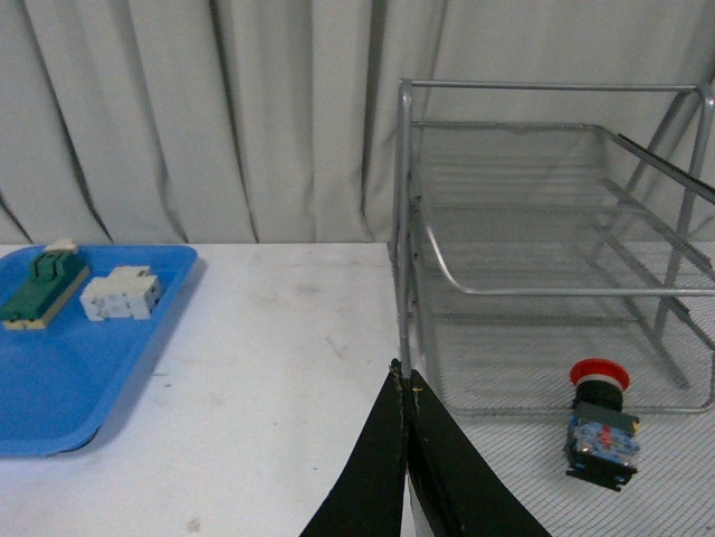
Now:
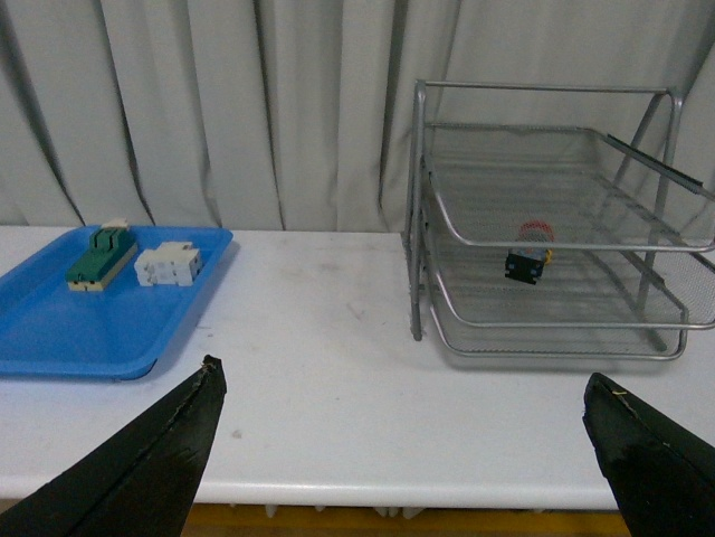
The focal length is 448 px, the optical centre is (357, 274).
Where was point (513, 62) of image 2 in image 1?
[512, 51]
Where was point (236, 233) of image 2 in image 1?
[202, 248]
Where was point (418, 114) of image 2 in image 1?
[403, 118]
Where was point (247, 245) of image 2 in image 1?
[215, 263]
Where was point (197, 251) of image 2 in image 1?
[154, 278]
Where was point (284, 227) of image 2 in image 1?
[257, 239]
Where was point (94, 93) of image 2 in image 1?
[23, 95]
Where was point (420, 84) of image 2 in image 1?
[405, 84]
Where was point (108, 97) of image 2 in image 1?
[41, 100]
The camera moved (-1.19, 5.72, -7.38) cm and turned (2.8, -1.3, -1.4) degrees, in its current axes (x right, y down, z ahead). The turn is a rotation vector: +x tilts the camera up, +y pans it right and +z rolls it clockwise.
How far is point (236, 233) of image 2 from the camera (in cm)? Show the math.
In image 1: (202, 248)
Lens distortion: small
Corrected for the turn = (202, 248) rotated by (-2.8, 1.3, 1.4) degrees = (214, 266)
Shift in y = 266 - 233 = 33 px
Pixels from centre = 266 - 274 = -8 px
Depth = (focal length · move down - pixels from centre · move ahead) / shift = (448 · 5.72 - (-8) · (-7.38)) / 33 = (2562.56 - 59.04) / 33 = 2503.52 / 33 = 75.9 cm
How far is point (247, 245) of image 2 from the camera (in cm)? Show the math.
In image 1: (215, 263)
Lens distortion: small
Corrected for the turn = (215, 263) rotated by (-2.8, 1.3, 1.4) degrees = (226, 282)
Shift in y = 282 - 245 = 37 px
Pixels from centre = 282 - 274 = 8 px
Depth = (focal length · move down - pixels from centre · move ahead) / shift = (448 · 5.72 - 8 · (-7.38)) / 37 = (2562.56 - (-59.04)) / 37 = 2621.6 / 37 = 70.9 cm
